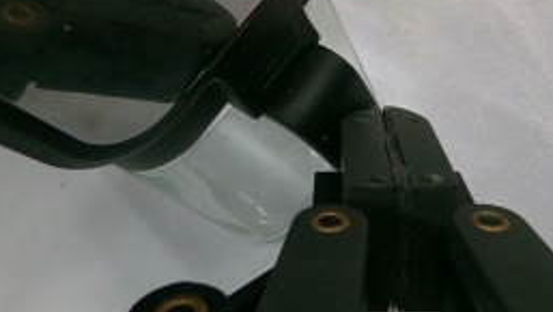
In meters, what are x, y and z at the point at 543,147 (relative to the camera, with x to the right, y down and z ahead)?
(0.082, -0.002, 0.133)

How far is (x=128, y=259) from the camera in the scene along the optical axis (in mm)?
191

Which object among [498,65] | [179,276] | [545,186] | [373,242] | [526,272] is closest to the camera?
[526,272]

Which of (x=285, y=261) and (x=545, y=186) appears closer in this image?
(x=285, y=261)

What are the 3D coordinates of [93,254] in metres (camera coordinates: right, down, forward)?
(-0.071, 0.039, 0.200)

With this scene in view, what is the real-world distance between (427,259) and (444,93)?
96 mm

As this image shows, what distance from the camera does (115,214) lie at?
0.672 feet

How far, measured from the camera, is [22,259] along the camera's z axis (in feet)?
0.71

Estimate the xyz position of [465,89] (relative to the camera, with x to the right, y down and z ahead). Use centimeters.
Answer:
(6.6, -2.3, 15.4)

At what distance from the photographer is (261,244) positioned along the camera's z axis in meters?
0.17

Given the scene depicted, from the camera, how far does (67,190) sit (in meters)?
0.23

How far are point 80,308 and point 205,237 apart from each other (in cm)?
5.6

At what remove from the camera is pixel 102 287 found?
19.0 centimetres

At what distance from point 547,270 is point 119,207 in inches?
7.02

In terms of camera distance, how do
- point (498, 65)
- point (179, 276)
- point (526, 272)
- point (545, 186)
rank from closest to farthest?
point (526, 272) → point (545, 186) → point (498, 65) → point (179, 276)

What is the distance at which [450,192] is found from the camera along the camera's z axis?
74 millimetres

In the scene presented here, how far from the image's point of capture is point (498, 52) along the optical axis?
15.4cm

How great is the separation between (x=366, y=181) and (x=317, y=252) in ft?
0.06

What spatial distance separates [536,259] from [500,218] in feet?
0.04

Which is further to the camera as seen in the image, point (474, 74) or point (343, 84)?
point (474, 74)

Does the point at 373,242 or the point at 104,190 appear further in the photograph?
the point at 104,190

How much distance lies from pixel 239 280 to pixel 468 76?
0.11 metres

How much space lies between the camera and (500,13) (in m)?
0.16
